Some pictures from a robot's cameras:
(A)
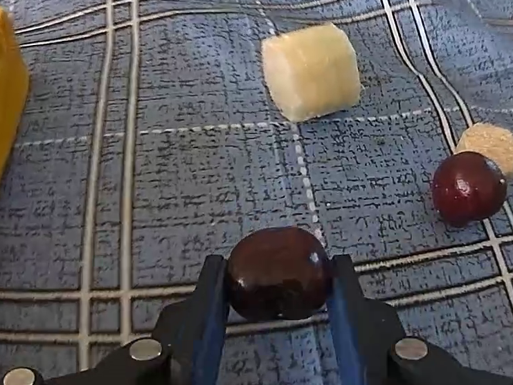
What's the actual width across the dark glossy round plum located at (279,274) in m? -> The dark glossy round plum located at (279,274): about 0.028 m.
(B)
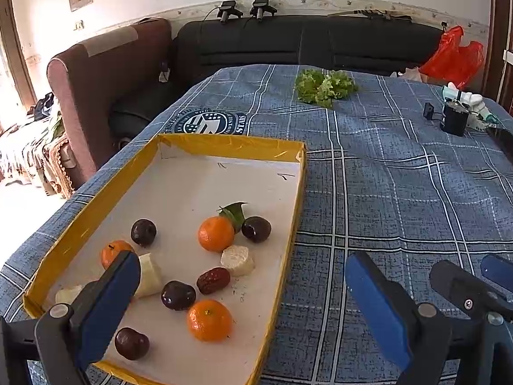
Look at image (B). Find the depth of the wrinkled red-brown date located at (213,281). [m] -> About 0.224 m.
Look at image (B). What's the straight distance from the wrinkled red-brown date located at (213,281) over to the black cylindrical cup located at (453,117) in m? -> Roughly 0.502 m in a straight line.
